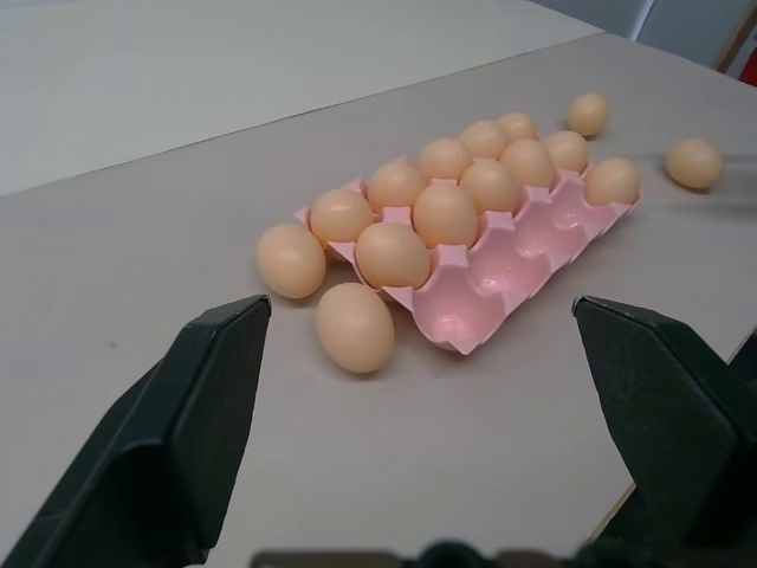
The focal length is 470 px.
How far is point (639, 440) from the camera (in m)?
0.079
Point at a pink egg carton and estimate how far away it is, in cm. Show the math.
Pixel: (479, 284)
Edges: (483, 214), (538, 290)
Span in pixels = sqrt((538 - 483)^2 + (290 - 214)^2) = 94 px
Real span ≈ 5.7 cm
Distance = focal length * real span / span in pixels = 470 * 5.7 / 94 = 28.5 cm
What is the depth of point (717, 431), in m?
0.062
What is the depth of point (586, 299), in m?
0.102
